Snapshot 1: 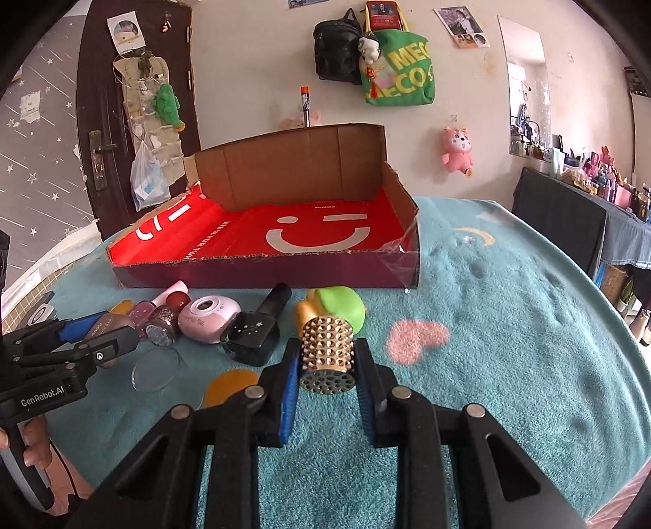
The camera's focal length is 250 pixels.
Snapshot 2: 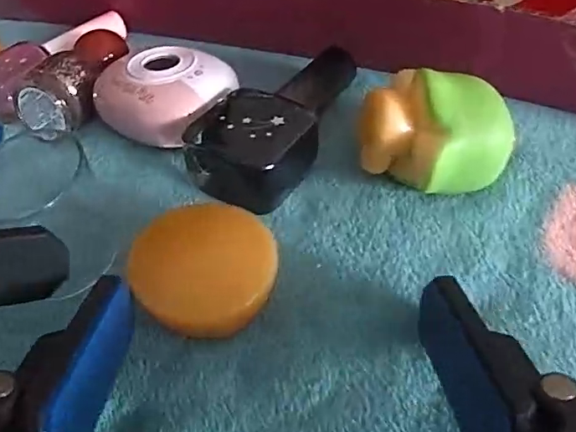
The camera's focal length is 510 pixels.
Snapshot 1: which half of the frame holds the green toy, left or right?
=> Left.
